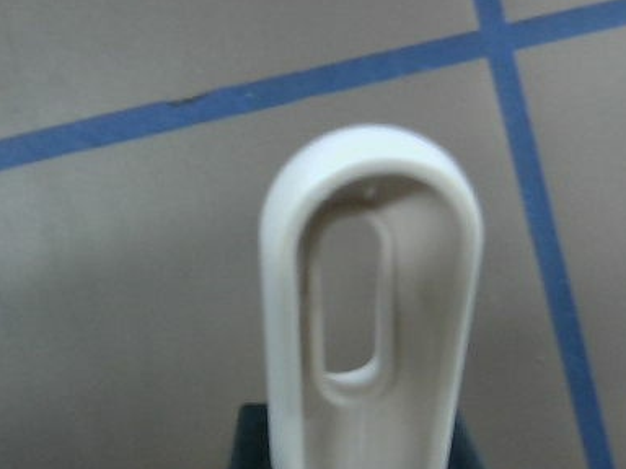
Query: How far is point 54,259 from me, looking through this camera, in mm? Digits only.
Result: 247
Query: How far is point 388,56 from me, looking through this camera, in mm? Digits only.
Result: 266
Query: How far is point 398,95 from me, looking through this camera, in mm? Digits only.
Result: 265
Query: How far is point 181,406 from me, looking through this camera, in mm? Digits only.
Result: 249
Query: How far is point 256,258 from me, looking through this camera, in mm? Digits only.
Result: 256
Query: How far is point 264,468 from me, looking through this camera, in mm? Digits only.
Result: 127
